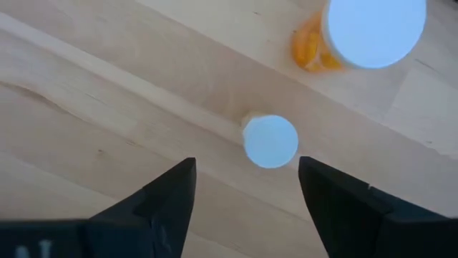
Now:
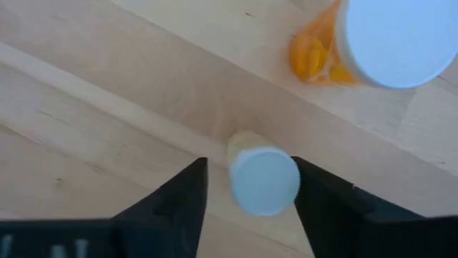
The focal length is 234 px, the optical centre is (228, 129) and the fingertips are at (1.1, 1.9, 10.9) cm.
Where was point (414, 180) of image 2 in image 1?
[404, 159]
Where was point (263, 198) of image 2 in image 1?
[269, 154]
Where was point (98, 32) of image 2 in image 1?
[133, 30]
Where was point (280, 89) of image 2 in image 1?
[283, 76]
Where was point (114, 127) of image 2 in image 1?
[144, 108]
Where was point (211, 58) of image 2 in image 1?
[225, 51]
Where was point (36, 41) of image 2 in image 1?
[84, 37]
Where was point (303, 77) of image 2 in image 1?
[301, 64]
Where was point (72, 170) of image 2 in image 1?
[111, 143]
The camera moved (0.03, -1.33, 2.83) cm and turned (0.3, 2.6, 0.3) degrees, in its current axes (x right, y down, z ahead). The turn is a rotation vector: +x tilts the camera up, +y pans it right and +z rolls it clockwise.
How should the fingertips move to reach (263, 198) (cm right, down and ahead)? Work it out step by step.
Match in image 1: (269, 154)
Lens distortion: small
With the camera's turn undone = (269, 154) rotated by (-0.3, -2.6, -0.3) degrees = (258, 155)
Disparity in y = 155 - 198 = -43 px
Pixels from centre = 155 - 129 = 26 px
Depth = (focal length · move down - pixels from centre · move ahead) / disparity = (234 · (-1.33) - 26 · 2.83) / (-43) = (-311.22 - 73.58) / (-43) = -384.8 / (-43) = 8.9 cm
Right of the camera = (x - centre x) · depth / focal length = (263 - 228) · 8.9 / 234 = 1.3 cm
Down from the camera = (y - centre y) · depth / focal length = (198 - 129) · 8.9 / 234 = 2.6 cm
From the fingertips = (right, down, depth) - fingertips = (1.3, 2.6, 8.9) - (1.1, 1.9, 10.9) = (0.2, 0.7, -2.0) cm
Between the fingers? yes
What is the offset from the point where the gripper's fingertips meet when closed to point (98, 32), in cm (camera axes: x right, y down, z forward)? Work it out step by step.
Match in image 1: (133, 30)
Lens distortion: small
With the camera's turn undone = (133, 30) rotated by (-0.3, -2.6, -0.3) degrees = (120, 30)
Disparity in x = 120 - 98 = 22 px
Pixels from centre = 120 - 228 = -108 px
Depth = (focal length · move right - pixels from centre · move ahead) / disparity = (234 · 0.03 - (-108) · 2.83) / 22 = (7.02 - (-305.64)) / 22 = 312.66 / 22 = 14.2 cm
Right of the camera = (x - centre x) · depth / focal length = (98 - 228) · 14.2 / 234 = -7.9 cm
Down from the camera = (y - centre y) · depth / focal length = (32 - 129) · 14.2 / 234 = -5.9 cm
From the fingertips = (right, down, depth) - fingertips = (-7.9, -5.9, 14.2) - (1.1, 1.9, 10.9) = (-9.0, -7.8, 3.3) cm
Between the fingers? no
